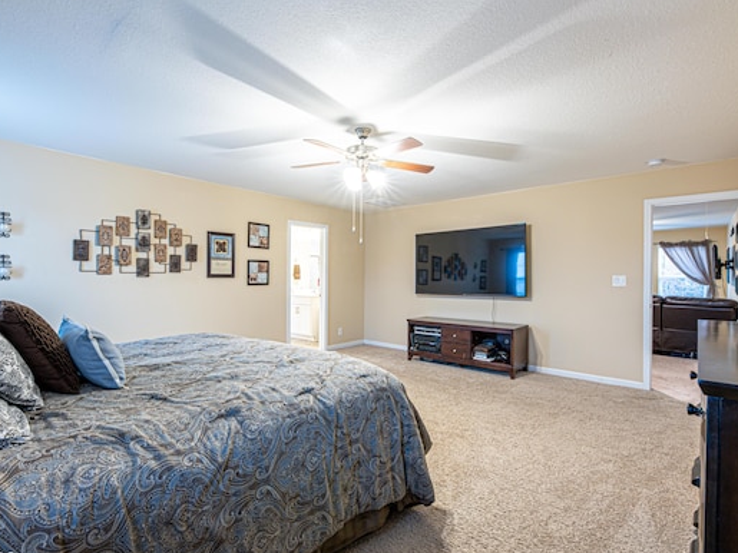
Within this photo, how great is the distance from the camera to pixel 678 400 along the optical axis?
402cm

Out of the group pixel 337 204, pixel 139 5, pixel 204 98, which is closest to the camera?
pixel 139 5

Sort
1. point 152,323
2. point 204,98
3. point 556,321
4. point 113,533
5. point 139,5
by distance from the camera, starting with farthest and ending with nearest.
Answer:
point 556,321 → point 152,323 → point 204,98 → point 139,5 → point 113,533

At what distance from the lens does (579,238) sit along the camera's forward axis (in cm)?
486

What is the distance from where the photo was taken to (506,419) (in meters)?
3.43

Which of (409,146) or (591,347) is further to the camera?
(591,347)

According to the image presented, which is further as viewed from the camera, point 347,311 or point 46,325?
point 347,311

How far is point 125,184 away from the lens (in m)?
4.00

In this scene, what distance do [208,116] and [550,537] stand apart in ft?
10.4

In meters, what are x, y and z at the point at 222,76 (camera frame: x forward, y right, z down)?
(2.26, -0.83, -1.13)

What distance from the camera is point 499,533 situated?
1.91 meters

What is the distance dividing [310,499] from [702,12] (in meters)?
2.58

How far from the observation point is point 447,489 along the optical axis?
2.30m

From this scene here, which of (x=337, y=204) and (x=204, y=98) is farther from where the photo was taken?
(x=337, y=204)

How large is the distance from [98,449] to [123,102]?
231 centimetres

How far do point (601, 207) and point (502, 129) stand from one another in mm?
2266

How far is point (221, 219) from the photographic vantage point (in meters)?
4.84

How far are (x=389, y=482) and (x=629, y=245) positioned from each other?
4.00 metres

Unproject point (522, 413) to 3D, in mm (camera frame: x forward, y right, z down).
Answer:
(3587, 1317, 1187)

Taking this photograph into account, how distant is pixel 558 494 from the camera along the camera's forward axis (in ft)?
7.44

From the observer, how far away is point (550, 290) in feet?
16.6

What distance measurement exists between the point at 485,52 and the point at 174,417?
7.10 feet

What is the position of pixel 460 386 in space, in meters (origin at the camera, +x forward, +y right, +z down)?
(4.41, 0.97, 1.18)
